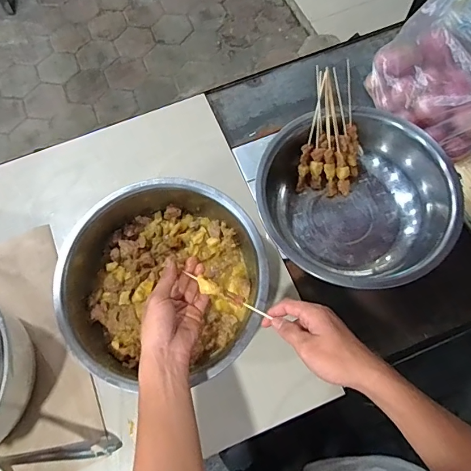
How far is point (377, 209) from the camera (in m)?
0.583
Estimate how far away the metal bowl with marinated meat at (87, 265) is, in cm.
62.7
